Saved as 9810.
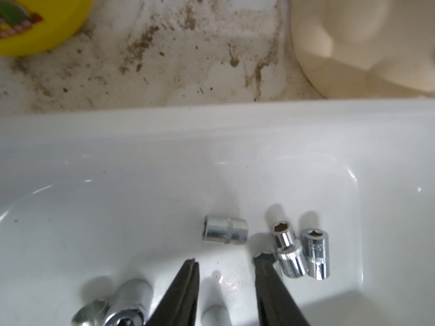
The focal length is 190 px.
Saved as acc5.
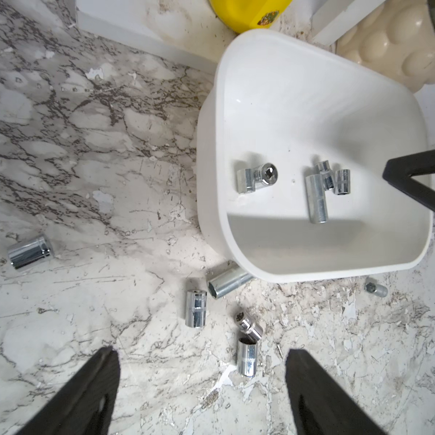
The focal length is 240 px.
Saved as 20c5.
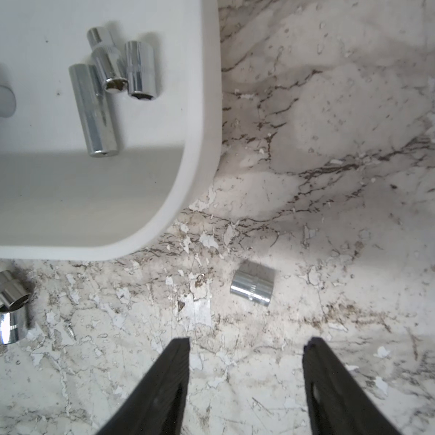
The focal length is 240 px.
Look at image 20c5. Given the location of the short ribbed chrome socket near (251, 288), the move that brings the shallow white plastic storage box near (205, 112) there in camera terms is 0.7 inches right, 2.8 inches down and 2.4 inches forward.
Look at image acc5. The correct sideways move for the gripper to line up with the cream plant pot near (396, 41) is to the right.
